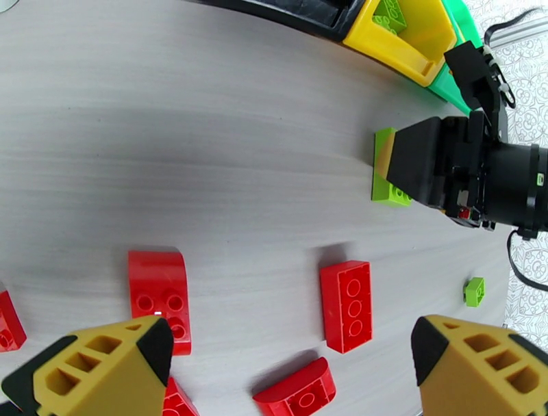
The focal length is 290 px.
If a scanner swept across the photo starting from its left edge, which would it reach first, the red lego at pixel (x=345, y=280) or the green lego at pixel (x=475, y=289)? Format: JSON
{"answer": "the red lego"}
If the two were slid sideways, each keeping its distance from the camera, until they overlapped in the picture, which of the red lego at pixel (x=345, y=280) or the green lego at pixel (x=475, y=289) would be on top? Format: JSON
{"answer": "the red lego"}
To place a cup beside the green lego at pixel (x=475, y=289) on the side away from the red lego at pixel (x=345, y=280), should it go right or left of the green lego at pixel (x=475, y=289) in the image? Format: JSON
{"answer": "right"}
